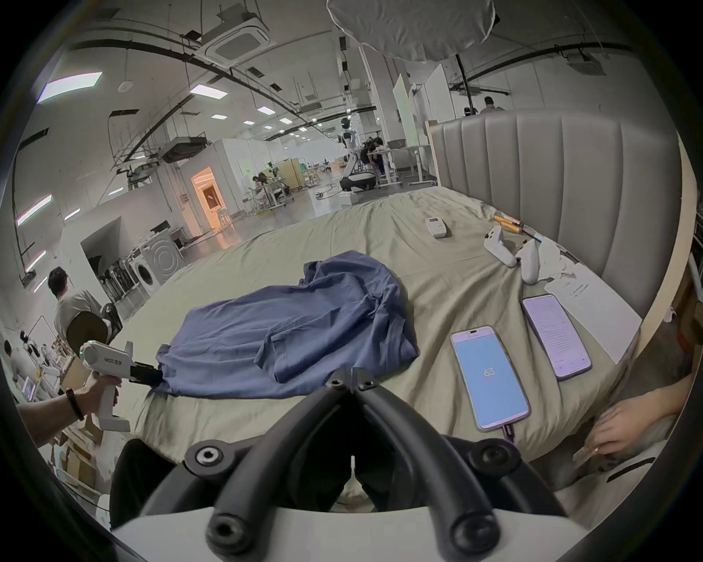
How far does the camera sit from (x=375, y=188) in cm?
384.5

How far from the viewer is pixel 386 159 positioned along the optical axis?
14.347ft

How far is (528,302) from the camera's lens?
278 millimetres

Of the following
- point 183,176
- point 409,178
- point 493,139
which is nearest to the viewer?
point 493,139

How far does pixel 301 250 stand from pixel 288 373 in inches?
20.04

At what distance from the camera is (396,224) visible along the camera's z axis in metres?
0.695

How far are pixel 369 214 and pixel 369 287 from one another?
0.549 meters

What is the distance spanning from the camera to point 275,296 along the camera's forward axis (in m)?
0.493

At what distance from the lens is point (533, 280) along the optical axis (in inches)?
12.16

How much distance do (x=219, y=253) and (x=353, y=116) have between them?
295.10 inches

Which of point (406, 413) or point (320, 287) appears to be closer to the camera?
point (406, 413)

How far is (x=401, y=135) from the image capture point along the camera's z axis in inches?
182.51

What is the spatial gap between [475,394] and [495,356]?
0.066 metres

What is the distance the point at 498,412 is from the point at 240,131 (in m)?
8.933

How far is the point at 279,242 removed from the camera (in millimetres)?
892

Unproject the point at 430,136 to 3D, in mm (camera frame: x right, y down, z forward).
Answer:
(417, -771, 880)

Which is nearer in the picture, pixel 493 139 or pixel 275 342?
pixel 275 342

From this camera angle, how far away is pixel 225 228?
563.7 cm

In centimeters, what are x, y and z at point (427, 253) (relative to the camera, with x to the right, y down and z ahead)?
(18.7, -6.9, 49.4)

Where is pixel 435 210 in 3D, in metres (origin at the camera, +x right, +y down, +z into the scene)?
(0.317, -0.266, 0.717)

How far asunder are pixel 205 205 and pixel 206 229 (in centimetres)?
91.5

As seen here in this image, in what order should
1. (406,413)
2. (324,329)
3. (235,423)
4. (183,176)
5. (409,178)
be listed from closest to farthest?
(406,413) < (235,423) < (324,329) < (409,178) < (183,176)

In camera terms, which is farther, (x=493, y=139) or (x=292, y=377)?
(x=493, y=139)
